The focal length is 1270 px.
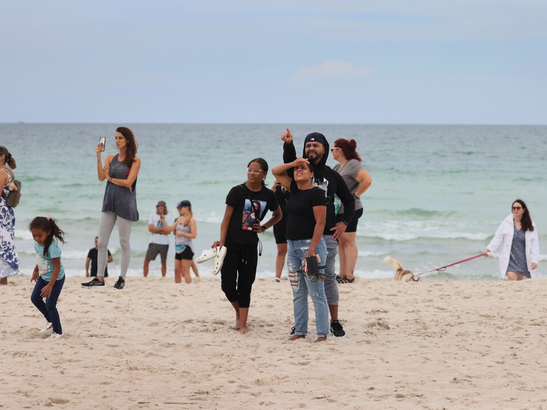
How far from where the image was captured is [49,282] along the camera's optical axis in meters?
10.7

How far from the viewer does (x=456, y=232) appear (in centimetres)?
3391

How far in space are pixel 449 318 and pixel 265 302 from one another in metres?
2.42

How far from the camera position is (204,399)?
28.2 ft

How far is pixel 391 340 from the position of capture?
1137 cm

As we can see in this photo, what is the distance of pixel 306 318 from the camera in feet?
37.3

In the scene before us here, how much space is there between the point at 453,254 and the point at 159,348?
60.9ft

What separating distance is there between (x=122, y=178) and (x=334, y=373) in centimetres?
582

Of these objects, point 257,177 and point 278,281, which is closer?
point 257,177

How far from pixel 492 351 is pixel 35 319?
4552 mm

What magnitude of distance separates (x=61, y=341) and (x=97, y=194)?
37271mm

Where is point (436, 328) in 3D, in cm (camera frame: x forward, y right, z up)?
(1214, 156, -118)

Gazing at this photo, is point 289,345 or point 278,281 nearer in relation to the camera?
point 289,345

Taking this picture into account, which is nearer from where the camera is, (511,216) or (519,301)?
(519,301)

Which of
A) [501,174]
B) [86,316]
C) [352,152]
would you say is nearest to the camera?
[86,316]

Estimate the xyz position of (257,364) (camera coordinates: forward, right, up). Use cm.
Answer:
(1002, -12, -126)

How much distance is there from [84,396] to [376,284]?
336 inches

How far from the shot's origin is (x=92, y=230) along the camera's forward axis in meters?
34.5

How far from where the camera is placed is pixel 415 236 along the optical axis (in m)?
32.7

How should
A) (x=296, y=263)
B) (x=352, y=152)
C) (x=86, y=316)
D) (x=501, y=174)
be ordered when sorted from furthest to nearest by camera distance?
1. (x=501, y=174)
2. (x=352, y=152)
3. (x=86, y=316)
4. (x=296, y=263)

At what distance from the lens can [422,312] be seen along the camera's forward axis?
13.4 metres

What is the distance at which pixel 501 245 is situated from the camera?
17926 millimetres

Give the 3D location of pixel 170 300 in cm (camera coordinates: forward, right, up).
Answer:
(1462, -119, -110)
